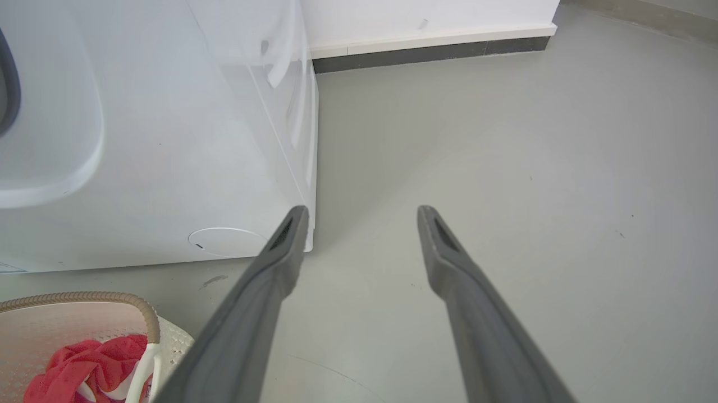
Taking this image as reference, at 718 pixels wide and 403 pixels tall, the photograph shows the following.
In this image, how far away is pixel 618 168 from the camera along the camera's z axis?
1.785ft

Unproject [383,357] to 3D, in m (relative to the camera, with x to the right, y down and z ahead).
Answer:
(0.036, 0.227, 0.399)

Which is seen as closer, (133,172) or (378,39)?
(133,172)

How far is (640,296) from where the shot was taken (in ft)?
1.342

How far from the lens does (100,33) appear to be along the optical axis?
16.4cm

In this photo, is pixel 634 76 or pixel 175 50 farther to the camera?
pixel 634 76

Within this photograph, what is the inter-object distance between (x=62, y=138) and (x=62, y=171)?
5.9 centimetres

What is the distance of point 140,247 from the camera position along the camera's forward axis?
0.412 metres

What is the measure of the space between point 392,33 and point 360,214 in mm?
528

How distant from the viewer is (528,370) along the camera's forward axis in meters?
0.055

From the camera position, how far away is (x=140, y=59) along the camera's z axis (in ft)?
0.592

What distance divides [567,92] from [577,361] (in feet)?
2.067

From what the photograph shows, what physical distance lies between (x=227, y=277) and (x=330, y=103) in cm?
49.5

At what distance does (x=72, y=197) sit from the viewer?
29.7 centimetres

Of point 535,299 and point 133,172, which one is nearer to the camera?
point 133,172

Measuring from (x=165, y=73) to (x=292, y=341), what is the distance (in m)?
0.385

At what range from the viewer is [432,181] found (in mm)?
565

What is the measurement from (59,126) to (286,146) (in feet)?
0.722

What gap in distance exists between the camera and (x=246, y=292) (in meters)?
0.073

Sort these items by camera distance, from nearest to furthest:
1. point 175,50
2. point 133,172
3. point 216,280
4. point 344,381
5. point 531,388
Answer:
point 531,388 → point 175,50 → point 133,172 → point 344,381 → point 216,280

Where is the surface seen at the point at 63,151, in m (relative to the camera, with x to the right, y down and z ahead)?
(-0.302, -0.052, 0.266)

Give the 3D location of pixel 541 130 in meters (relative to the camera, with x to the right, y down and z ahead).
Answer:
(0.414, -0.162, 0.617)

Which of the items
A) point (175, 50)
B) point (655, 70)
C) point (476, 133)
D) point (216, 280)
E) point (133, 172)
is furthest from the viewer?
point (655, 70)
